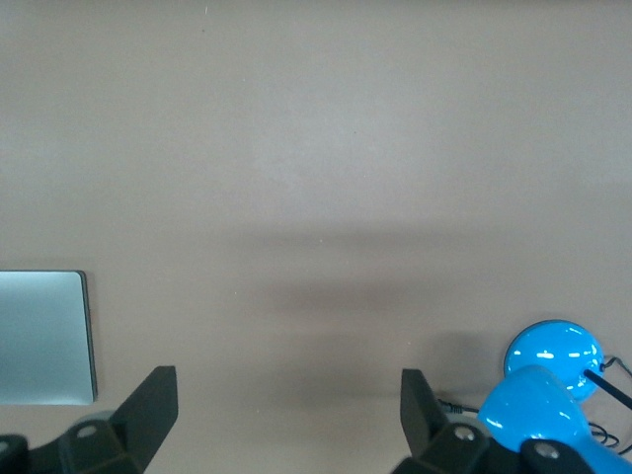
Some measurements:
> Estimate depth: the spot at (228, 65). Give it in centimeters. Format: JSON
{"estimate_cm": 52.5}
> How far is the spot at (395, 447) from where the picture was taken? Give it in centimeters. Format: JSON
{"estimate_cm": 59.7}
> Compute the depth of the laptop at (43, 337) in camera coordinates. Give it in centimeters. Format: JSON
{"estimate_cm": 57.6}
> How far back from the lens is the spot at (306, 207)? Give it in centimeters. Format: JSON
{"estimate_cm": 54.9}
> For this image, determine the depth of the spot at (405, 76). Give it in centimeters. Format: JSON
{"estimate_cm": 52.1}
